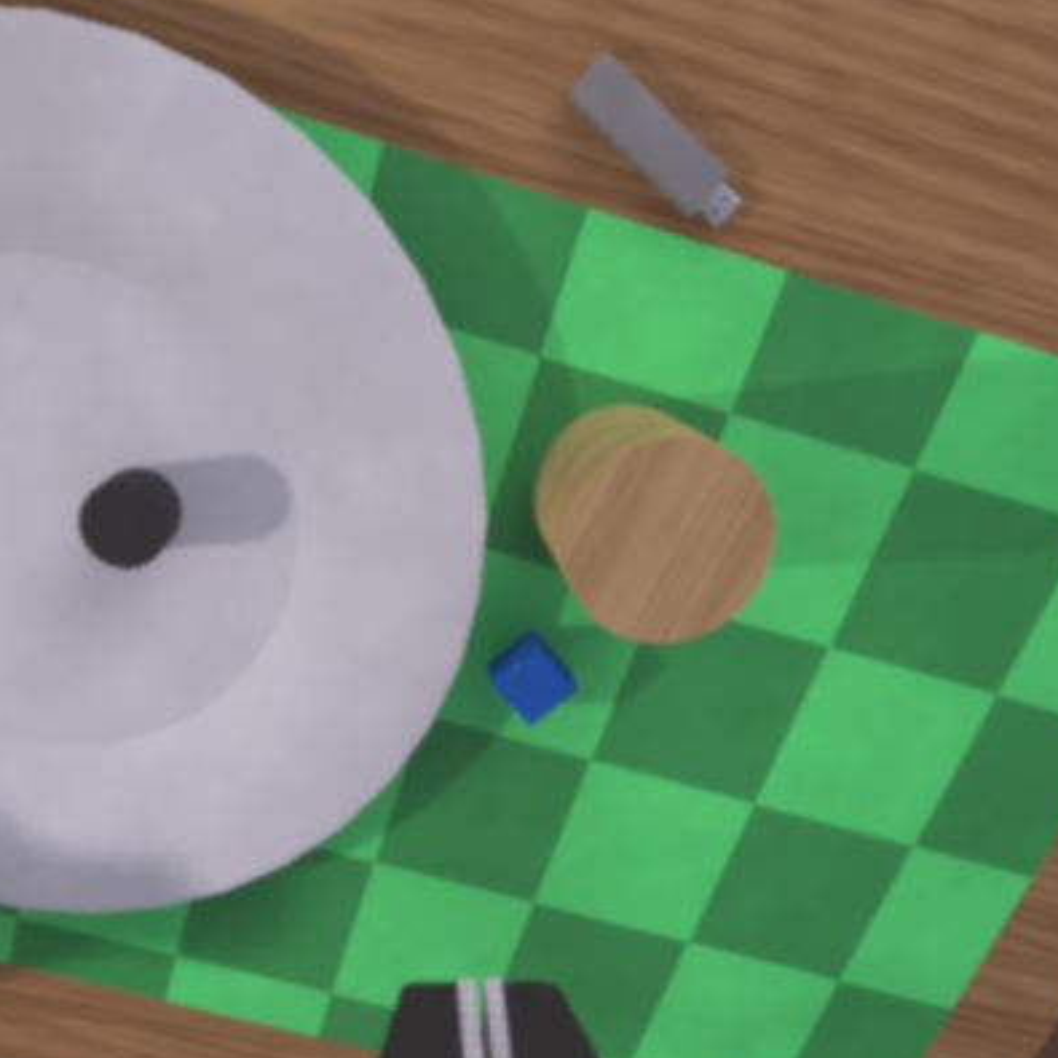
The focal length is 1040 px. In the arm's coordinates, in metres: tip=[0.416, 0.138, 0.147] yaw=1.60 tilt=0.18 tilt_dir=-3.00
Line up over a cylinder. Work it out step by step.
Cylinder: pixel (652, 523)
Where the gripper would land: (430, 559)
Gap right in the picture: about 0.047 m
Gap up in the picture: about 0.020 m
Picture right, in the arm's axes = (cos(yaw), sin(yaw)) = (cos(1.60), sin(1.60)) = (-0.029, 1.000)
Picture up, in the arm's axes = (-sin(yaw), cos(yaw)) = (-1.000, -0.029)
Move = gap right * picture right + gap up * picture up = 0.047 * (-0.029, 1.000) + 0.020 * (-1.000, -0.029) = (-0.021, 0.046) m
New position = tip + move = (0.416, 0.138) + (-0.021, 0.046) = (0.395, 0.184) m
Distance to move = sqrt((-0.021)^2 + 0.046^2) = 0.051 m
Lined up already (within 0.02 m)? 0.051 >= 0.02, so no
